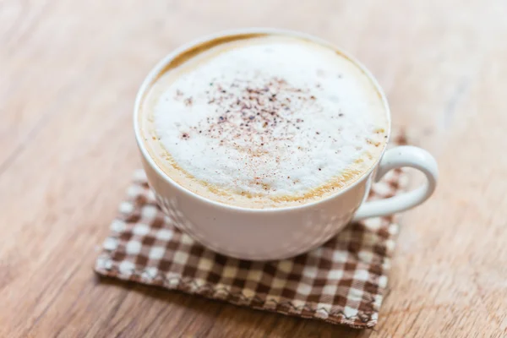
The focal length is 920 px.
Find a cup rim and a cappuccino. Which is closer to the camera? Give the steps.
Cup rim: at (248, 32), depth ~ 39.9 cm
Cappuccino: at (264, 120), depth ~ 36.2 cm
Comparison: 36.2 < 39.9
Answer: cappuccino
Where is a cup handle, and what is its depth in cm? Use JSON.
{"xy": [405, 198], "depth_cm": 37.5}
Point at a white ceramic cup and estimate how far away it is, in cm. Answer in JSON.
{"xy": [280, 220], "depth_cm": 33.9}
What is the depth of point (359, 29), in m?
0.496
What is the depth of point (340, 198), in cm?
34.0
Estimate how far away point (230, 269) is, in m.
0.382
